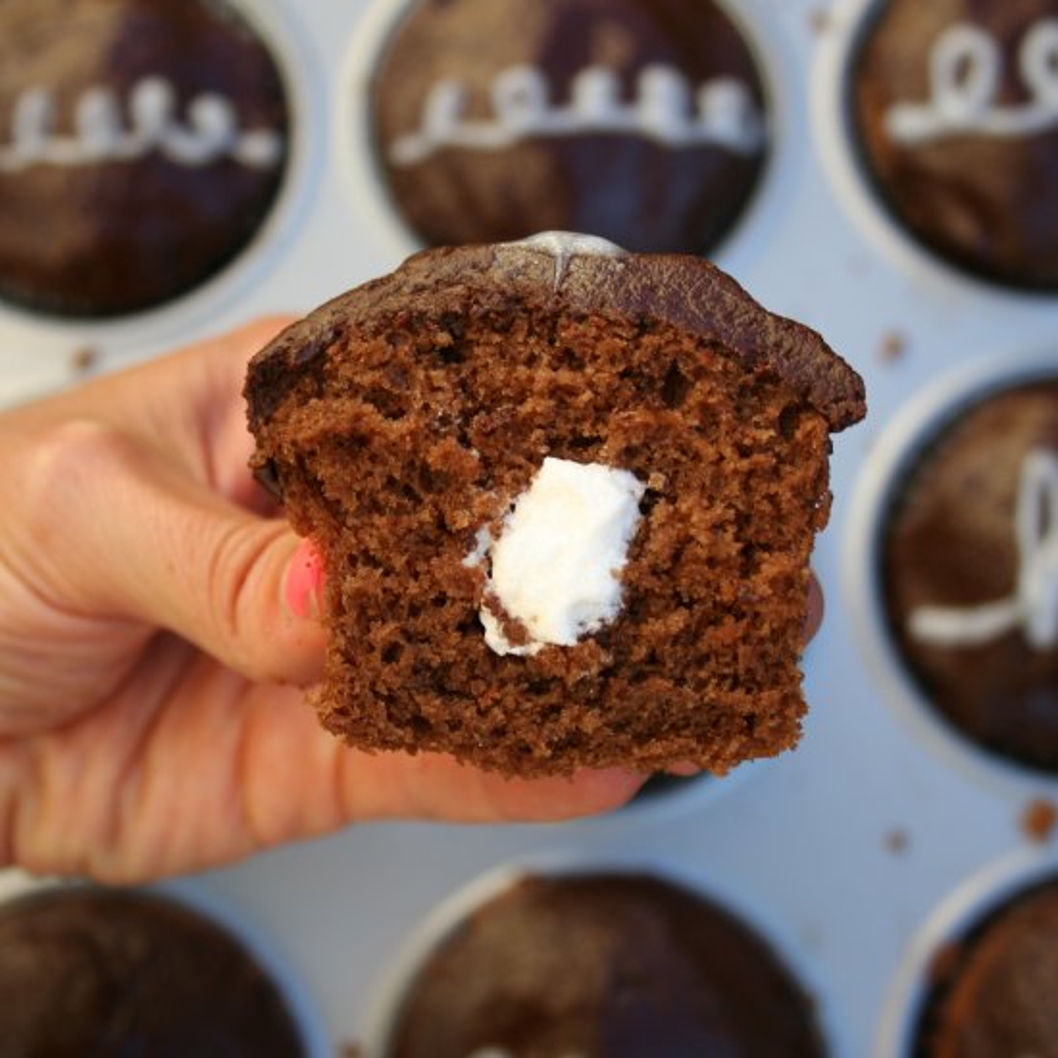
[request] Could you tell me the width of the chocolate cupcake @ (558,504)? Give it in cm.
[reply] The chocolate cupcake @ (558,504) is approximately 6.7 cm in width.
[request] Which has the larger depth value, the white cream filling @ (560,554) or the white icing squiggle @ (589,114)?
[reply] Comparing the white icing squiggle @ (589,114) and the white cream filling @ (560,554), the more distant object is the white icing squiggle.
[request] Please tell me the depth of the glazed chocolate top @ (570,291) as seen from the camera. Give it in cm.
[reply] In this image, the depth of the glazed chocolate top @ (570,291) is roughly 19.8 cm.
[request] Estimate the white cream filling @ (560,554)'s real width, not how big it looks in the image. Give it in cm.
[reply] Width-wise, the white cream filling @ (560,554) comes in at 1.5 cm.
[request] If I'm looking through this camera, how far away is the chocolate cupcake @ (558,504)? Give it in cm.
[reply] The z-distance from the camera to the chocolate cupcake @ (558,504) is 19.9 cm.
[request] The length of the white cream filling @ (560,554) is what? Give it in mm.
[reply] The overall length of the white cream filling @ (560,554) works out to 24 mm.
